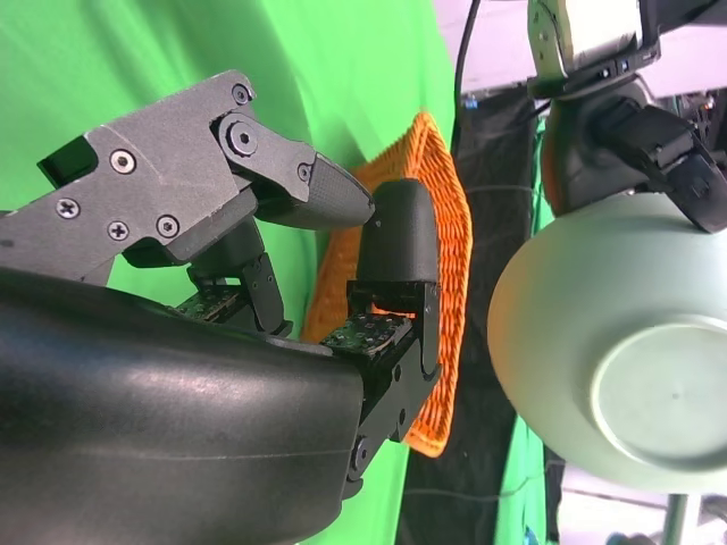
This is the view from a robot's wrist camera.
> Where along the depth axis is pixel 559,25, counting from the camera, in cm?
26.4
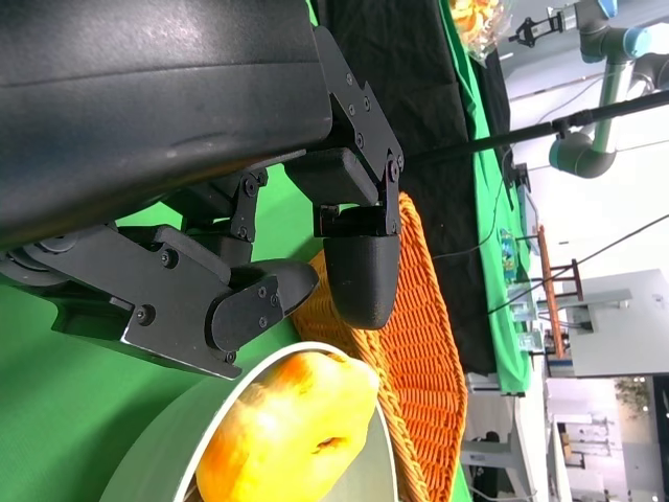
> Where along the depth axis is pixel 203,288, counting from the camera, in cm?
9.0
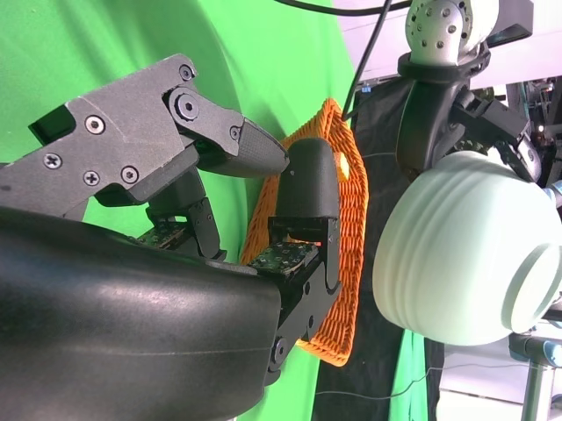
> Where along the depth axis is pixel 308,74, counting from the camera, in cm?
54.7
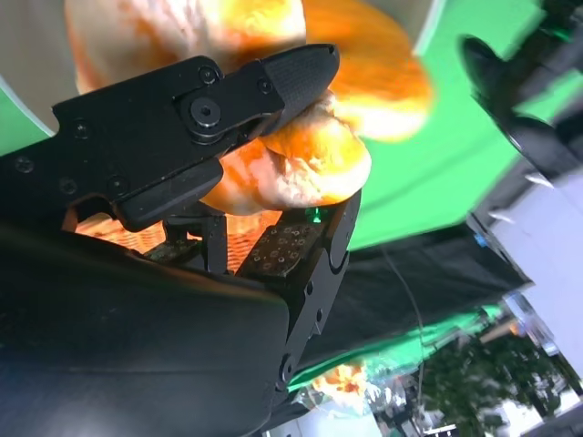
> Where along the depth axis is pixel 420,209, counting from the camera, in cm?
55.4
